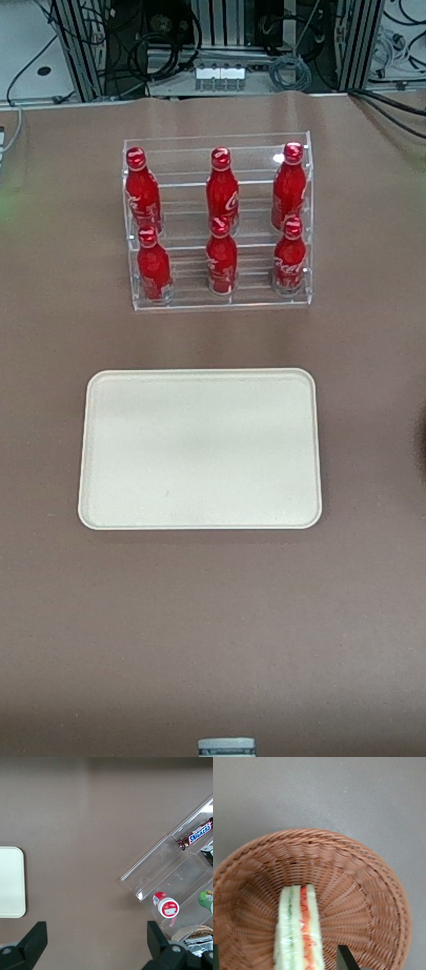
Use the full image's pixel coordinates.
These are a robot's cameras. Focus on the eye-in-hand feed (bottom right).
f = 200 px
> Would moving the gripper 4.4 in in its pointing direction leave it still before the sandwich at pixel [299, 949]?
nope
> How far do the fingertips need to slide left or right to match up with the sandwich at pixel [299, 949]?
right: 2 cm
